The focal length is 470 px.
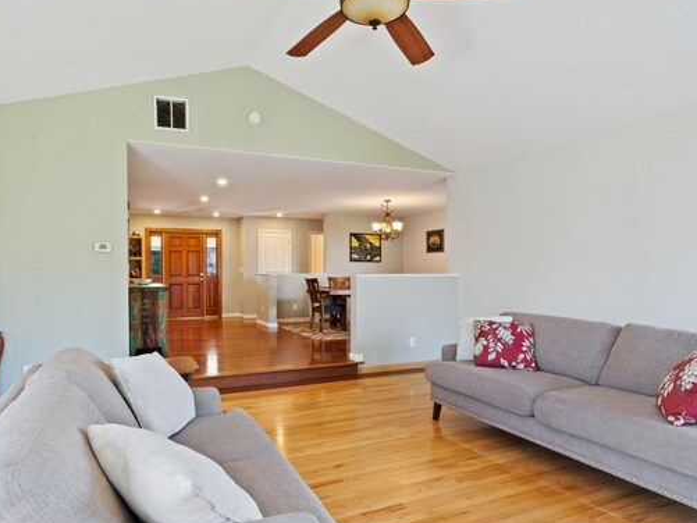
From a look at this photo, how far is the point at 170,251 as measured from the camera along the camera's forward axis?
999 centimetres

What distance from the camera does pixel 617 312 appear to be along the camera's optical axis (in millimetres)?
4202

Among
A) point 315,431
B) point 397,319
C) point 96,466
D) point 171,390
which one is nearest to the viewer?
point 96,466

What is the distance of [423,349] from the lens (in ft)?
19.6

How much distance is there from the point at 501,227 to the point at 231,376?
337cm

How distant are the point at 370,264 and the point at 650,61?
283 inches

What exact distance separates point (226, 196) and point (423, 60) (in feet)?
16.7

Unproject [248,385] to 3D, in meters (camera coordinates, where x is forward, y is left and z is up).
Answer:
(4.85, 1.06, -1.31)

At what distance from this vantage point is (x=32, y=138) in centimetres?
401

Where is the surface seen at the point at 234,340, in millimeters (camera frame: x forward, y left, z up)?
(7237, 1796, -1238)

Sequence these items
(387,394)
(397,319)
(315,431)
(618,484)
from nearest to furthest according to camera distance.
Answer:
(618,484) → (315,431) → (387,394) → (397,319)

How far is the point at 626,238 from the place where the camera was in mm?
4111

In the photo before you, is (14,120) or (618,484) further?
(14,120)

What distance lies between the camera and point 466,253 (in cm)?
595

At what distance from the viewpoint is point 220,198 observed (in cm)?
751

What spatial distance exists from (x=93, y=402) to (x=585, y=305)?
165 inches

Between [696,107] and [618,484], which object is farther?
[696,107]

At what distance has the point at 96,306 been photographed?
13.8 feet

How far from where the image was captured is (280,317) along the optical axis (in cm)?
944

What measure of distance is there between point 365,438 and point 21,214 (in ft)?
11.5

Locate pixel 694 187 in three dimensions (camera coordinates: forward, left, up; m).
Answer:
(3.66, -2.56, 0.55)

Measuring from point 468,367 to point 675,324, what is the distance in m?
1.66

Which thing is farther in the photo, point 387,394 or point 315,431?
point 387,394
